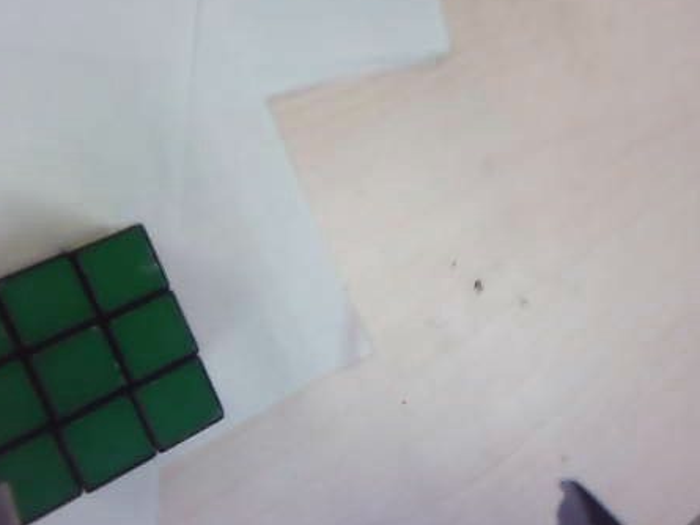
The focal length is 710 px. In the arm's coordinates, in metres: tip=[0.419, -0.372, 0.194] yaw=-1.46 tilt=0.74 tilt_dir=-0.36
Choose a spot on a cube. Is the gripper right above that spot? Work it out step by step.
Cube: pixel (63, 363)
Spot straight below the gripper: (165, 399)
Error right in the image ≈ -0.024 m
Error up in the image ≈ 0.009 m
Image right, in the arm's axes = (cos(yaw), sin(yaw)) = (cos(-1.46), sin(-1.46)) = (0.111, -0.994)
Image up, in the arm's axes = (-sin(yaw), cos(yaw)) = (0.994, 0.111)
Move = error right × image right + error up × image up = -0.024 × (0.111, -0.994) + 0.009 × (0.994, 0.111) = (0.006, 0.025) m
Goal = tip + move = (0.419, -0.372) + (0.006, 0.025) = (0.425, -0.347) m
Distance to move = √(0.006² + 0.025²) = 0.026 m
Lined up (within 0.02 m)? 0.026 ≥ 0.02, so no
